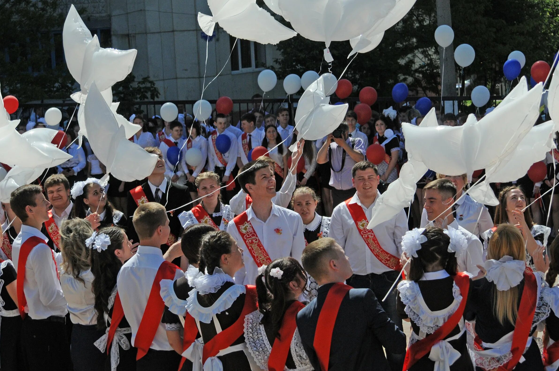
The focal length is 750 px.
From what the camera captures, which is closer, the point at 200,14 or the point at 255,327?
the point at 255,327

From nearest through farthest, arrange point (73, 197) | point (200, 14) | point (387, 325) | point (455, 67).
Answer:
point (387, 325) < point (200, 14) < point (73, 197) < point (455, 67)

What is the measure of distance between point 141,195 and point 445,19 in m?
8.91

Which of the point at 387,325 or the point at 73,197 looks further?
the point at 73,197

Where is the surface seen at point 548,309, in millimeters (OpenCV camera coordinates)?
(1425, 657, 3966)

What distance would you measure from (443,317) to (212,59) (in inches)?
739

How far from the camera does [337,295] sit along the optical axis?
133 inches

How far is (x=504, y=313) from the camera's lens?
385cm

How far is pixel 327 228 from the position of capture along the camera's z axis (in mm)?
5503

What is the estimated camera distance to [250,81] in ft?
73.7

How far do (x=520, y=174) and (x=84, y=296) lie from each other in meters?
2.55

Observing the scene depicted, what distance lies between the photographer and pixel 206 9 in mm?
21127

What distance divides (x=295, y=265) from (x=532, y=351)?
1445 millimetres

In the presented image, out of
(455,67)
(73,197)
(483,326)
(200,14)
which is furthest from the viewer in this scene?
(455,67)

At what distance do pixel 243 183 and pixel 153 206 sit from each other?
1085 millimetres

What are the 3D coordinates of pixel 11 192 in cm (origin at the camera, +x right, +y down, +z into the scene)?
(-174, 4, 484)

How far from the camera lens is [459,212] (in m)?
5.84

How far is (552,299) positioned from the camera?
157 inches

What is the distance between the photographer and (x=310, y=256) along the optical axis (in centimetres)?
349

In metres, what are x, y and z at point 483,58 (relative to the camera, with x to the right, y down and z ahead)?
(4.86, -3.02, 17.88)

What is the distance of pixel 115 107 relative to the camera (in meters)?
4.77

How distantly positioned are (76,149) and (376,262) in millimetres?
7159

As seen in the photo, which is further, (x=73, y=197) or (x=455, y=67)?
(x=455, y=67)
